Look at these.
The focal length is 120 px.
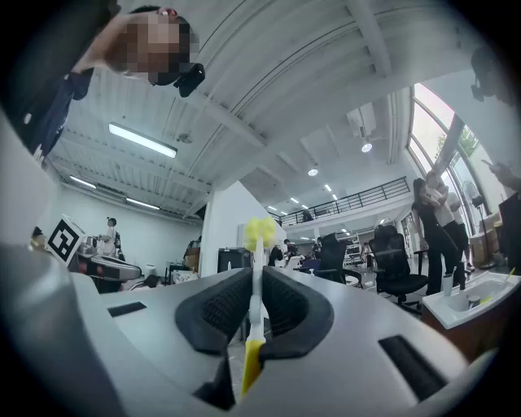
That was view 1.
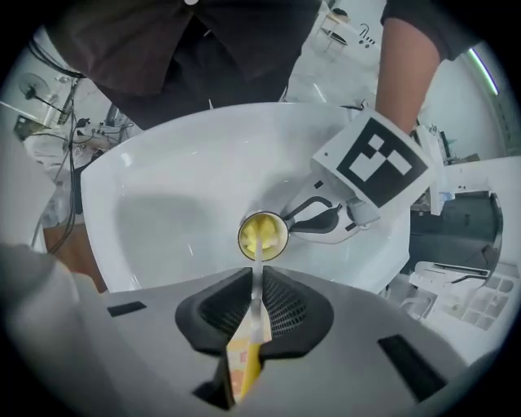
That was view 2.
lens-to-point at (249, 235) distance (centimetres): 18
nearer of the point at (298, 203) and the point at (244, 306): point at (244, 306)
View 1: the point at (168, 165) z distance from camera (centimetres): 222
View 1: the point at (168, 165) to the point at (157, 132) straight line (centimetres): 87
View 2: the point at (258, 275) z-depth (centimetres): 10
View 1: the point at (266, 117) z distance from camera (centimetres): 145
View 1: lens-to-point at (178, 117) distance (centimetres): 132
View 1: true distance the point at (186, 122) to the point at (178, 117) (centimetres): 12
